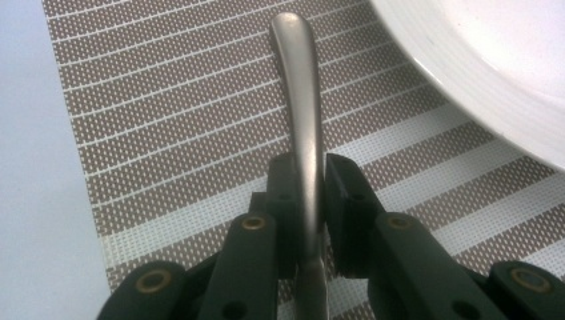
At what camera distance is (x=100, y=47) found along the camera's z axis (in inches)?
4.93

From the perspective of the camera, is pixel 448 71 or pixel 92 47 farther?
pixel 92 47

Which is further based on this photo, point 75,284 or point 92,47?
point 92,47

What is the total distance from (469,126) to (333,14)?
0.079 m

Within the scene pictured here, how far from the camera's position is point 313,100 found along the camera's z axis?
0.109 metres

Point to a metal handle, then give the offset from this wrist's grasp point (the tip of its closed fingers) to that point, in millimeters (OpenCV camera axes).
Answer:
(301, 100), offset (-2, -30, -4)

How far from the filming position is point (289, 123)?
11.0 cm

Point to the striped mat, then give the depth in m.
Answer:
(165, 120), 0.118 m

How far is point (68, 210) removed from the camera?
0.106 metres

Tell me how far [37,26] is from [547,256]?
23.1 cm

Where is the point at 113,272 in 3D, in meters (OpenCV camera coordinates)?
(-0.059, 0.040, 0.101)

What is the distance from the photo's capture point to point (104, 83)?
0.121 metres

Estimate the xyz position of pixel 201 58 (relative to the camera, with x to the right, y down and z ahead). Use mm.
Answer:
(-35, -45, 126)

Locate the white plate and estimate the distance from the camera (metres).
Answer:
(492, 74), 0.098 metres

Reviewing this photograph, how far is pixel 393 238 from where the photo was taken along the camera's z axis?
64mm

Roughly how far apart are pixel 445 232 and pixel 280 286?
0.069 m

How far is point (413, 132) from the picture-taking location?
122mm

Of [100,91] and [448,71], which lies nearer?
[448,71]

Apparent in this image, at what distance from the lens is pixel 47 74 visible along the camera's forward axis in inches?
4.73

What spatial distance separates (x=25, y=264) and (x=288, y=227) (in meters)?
0.097
